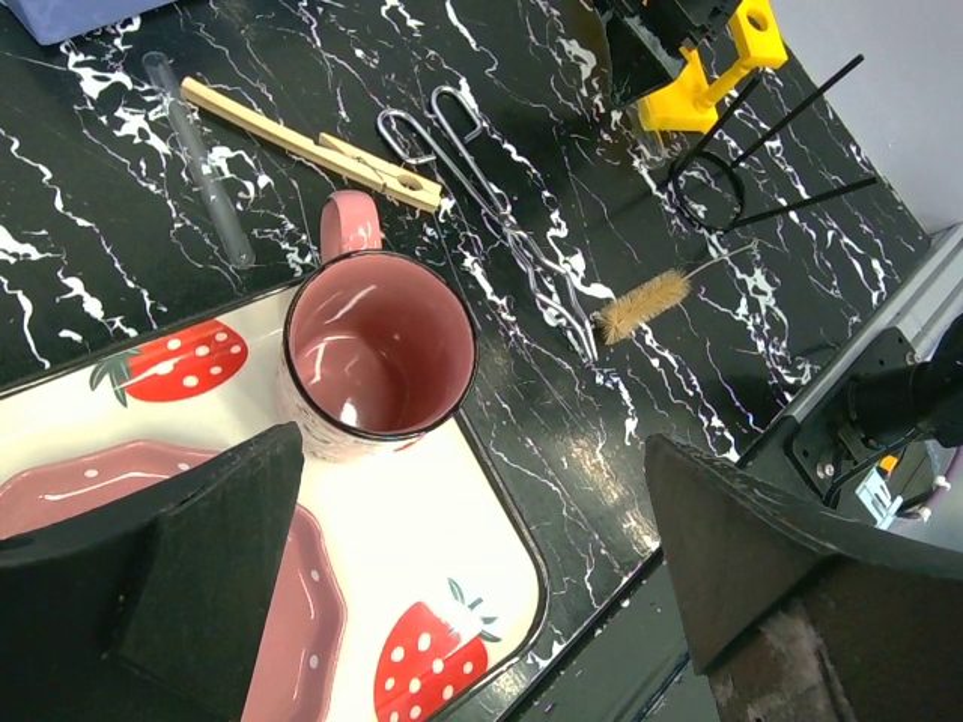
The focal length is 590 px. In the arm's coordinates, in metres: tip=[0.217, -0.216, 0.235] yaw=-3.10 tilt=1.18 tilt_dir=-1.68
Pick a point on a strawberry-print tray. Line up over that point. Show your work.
Strawberry-print tray: pixel (437, 567)
Going straight down, the gripper lands at: (349, 498)
Offset right in the picture ≈ 0.056 m
Offset up in the picture ≈ -0.039 m
Picture right, in the arm's axes = (cos(yaw), sin(yaw)) = (cos(-3.10), sin(-3.10)) = (-0.999, -0.042)
Picture up, in the arm's axes = (-sin(yaw), cos(yaw)) = (0.042, -0.999)
Move = offset right × picture right + offset up × picture up = 0.056 × (-0.999, -0.042) + (-0.039) × (0.042, -0.999) = (-0.058, 0.037) m
Target = tip + move = (0.217, -0.216) + (-0.058, 0.037) = (0.159, -0.179) m
Distance to move = √((-0.058)² + 0.037²) = 0.069 m
Lined up already (within 0.02 m)? 0.069 ≥ 0.02, so no
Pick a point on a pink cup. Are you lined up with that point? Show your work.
Pink cup: pixel (379, 360)
Going straight down, the gripper lands at: (349, 498)
Offset right in the picture ≈ 0.011 m
Offset up in the picture ≈ 0.084 m
Picture right, in the arm's axes = (cos(yaw), sin(yaw)) = (cos(-3.10), sin(-3.10)) = (-0.999, -0.042)
Picture up, in the arm's axes = (-sin(yaw), cos(yaw)) = (0.042, -0.999)
Move = offset right × picture right + offset up × picture up = 0.011 × (-0.999, -0.042) + 0.084 × (0.042, -0.999) = (-0.007, -0.084) m
Target = tip + move = (0.217, -0.216) + (-0.007, -0.084) = (0.210, -0.300) m
Distance to move = √((-0.007)² + (-0.084)²) = 0.084 m
Lined up (within 0.02 m)? 0.084 ≥ 0.02, so no
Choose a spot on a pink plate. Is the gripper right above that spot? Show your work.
Pink plate: pixel (292, 680)
Going straight down, the gripper lands at: (349, 498)
Offset right in the picture ≈ -0.023 m
Offset up in the picture ≈ -0.096 m
Picture right, in the arm's axes = (cos(yaw), sin(yaw)) = (cos(-3.10), sin(-3.10)) = (-0.999, -0.042)
Picture up, in the arm's axes = (-sin(yaw), cos(yaw)) = (0.042, -0.999)
Move = offset right × picture right + offset up × picture up = -0.023 × (-0.999, -0.042) + (-0.096) × (0.042, -0.999) = (0.019, 0.097) m
Target = tip + move = (0.217, -0.216) + (0.019, 0.097) = (0.236, -0.119) m
Distance to move = √(0.019² + 0.097²) = 0.099 m
Lined up (within 0.02 m)? 0.099 ≥ 0.02, so no
